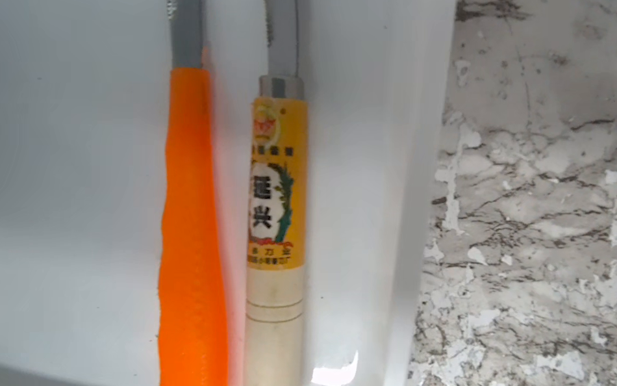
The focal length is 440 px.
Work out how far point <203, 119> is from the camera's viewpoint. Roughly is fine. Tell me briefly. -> Point <203, 119> lies at roughly 205 mm from the camera.
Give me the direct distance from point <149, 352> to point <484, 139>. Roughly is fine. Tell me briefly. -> A string stretched from point <149, 352> to point <484, 139> would measure 183 mm.
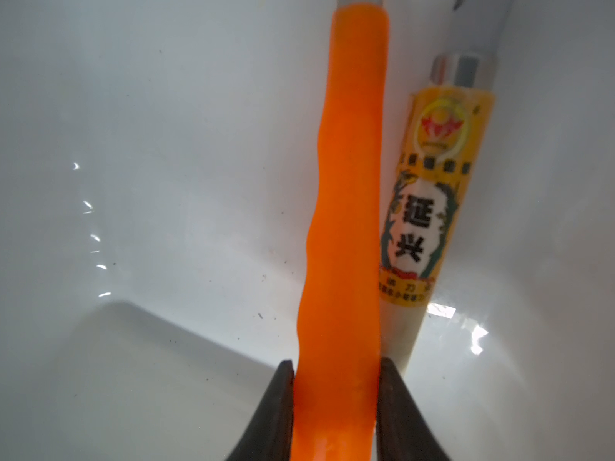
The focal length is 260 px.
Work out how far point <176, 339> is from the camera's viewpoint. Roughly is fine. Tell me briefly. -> Point <176, 339> lies at roughly 154 mm from the camera.
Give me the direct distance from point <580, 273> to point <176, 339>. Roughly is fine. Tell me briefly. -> A string stretched from point <580, 273> to point <176, 339> would measure 190 mm.
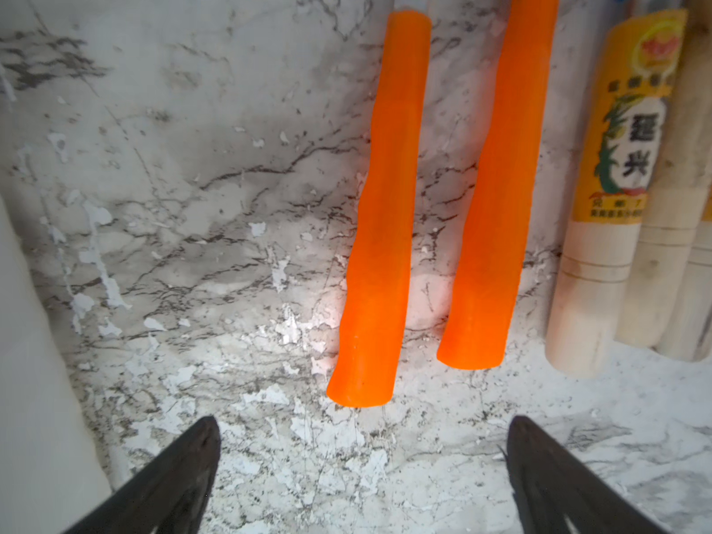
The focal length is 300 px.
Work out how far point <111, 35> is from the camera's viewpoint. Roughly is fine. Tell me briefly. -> Point <111, 35> lies at roughly 101 mm from the camera.
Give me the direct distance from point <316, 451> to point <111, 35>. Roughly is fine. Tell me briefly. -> A string stretched from point <316, 451> to point <111, 35> would measure 192 mm.
